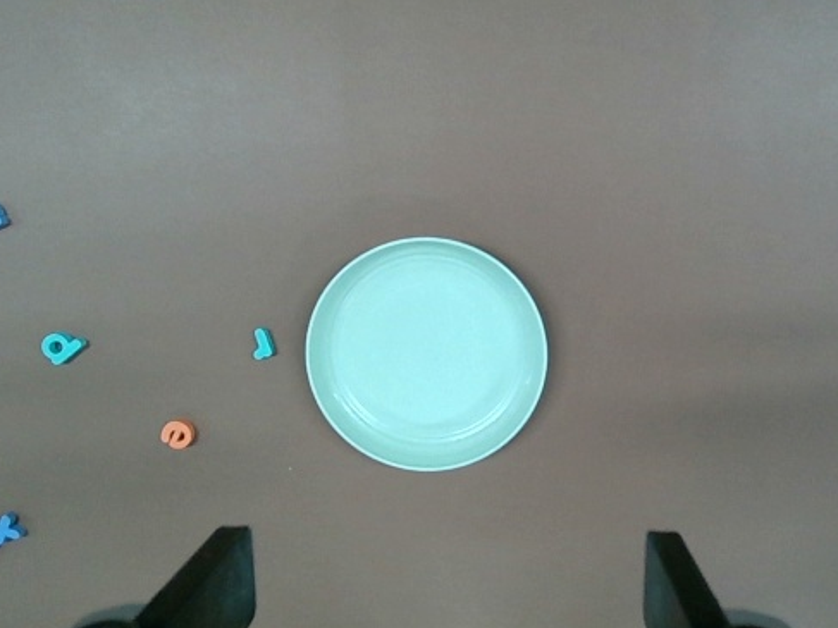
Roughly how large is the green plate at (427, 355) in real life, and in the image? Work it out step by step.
Physical size ≈ 20.0 cm
Opposite edges: (305, 354), (548, 354)
Apparent size = 548 - 305 = 243 px
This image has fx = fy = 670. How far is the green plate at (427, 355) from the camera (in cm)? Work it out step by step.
Distance from the camera = focal length × physical size / apparent size = 670 × 20.0 / 243 = 55.1 cm
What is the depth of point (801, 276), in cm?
56.4
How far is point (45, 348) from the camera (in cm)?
56.6
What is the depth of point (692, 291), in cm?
56.6
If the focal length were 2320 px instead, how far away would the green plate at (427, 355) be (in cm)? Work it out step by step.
Distance from the camera = focal length × physical size / apparent size = 2320 × 20.0 / 243 = 190.9 cm
